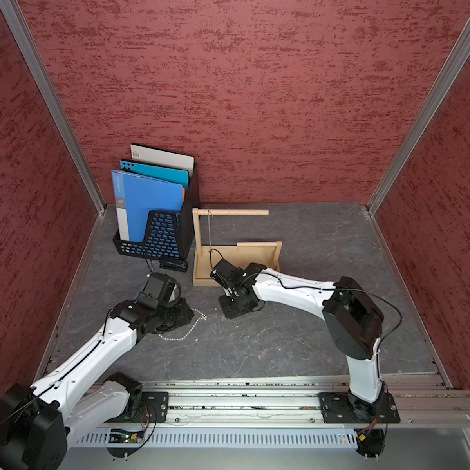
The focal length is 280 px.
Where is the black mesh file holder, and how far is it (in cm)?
(170, 238), 94.2 cm
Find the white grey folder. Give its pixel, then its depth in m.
(151, 156), 1.001 m
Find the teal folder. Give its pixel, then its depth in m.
(172, 176), 0.931 m
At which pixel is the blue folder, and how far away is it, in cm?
(136, 196), 90.2 cm
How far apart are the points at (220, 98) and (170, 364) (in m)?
0.825
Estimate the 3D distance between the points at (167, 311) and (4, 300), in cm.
42.5
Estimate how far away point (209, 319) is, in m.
0.915
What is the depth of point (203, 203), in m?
1.248
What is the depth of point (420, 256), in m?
0.972
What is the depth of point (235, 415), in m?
0.749
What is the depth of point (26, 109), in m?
0.800
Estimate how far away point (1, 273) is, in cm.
71.3
